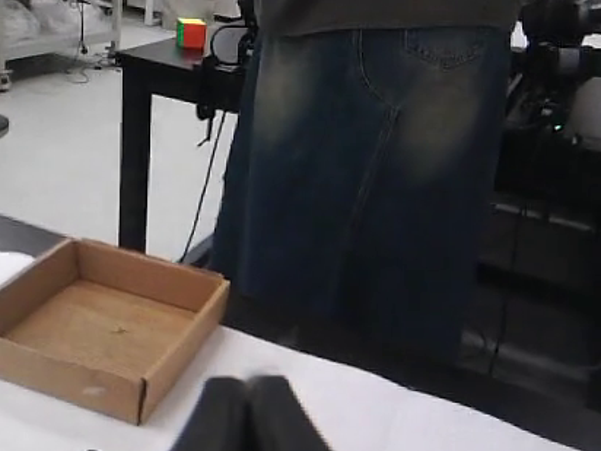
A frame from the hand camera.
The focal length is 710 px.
Verify: the spot at <44, 41> has smaller depth from the camera than the box near <94, 327>. No
Verify: the spot at <423, 199> has smaller depth from the camera than the spot at <121, 251>. No
Verify: the spot at <568, 302> has smaller depth from the camera than the spot at <110, 114>. Yes
Verify: the spot at <327, 200> has smaller depth from the camera than the spot at <515, 318>. Yes
Between the spot at <44, 41> and the box near <94, 327>, how far is it? Roughly is fine. Just about 3.5 m.
distance from the spot at <327, 200> to the spot at <423, 199>? Roughly is fine. The distance is about 0.1 m.
